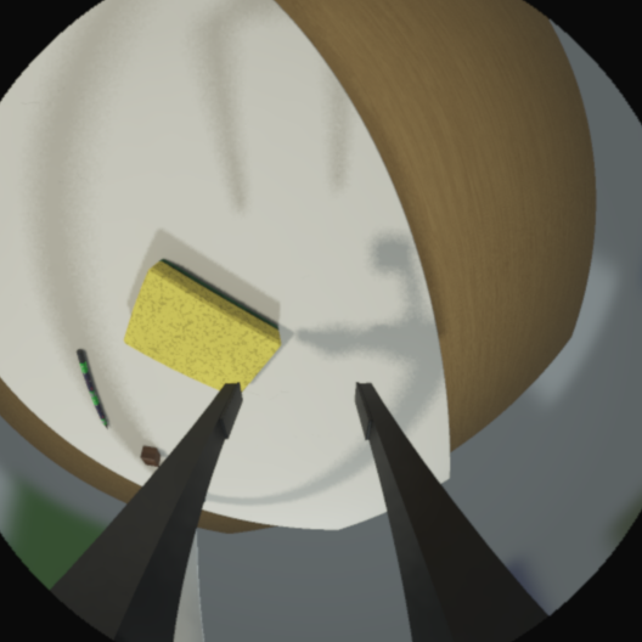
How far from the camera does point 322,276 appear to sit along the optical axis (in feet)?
0.605

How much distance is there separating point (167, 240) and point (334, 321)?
15.3 centimetres

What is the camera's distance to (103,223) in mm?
113

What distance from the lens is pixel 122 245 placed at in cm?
12.7

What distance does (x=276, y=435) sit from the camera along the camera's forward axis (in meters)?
0.278

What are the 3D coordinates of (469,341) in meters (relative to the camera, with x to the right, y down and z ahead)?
(1.249, 0.171, 1.710)

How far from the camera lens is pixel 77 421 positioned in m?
0.191

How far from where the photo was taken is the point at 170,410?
8.53 inches

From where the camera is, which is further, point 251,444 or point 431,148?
point 431,148

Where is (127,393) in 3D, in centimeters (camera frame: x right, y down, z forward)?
(-21.4, 8.2, 19.1)

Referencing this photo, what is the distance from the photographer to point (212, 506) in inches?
15.60

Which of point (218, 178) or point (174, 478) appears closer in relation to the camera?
point (174, 478)

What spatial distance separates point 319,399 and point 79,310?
0.882ft

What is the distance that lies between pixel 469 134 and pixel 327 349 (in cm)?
151.8

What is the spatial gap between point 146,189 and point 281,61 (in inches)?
5.18

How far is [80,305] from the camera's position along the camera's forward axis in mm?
134

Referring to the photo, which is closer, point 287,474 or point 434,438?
point 287,474
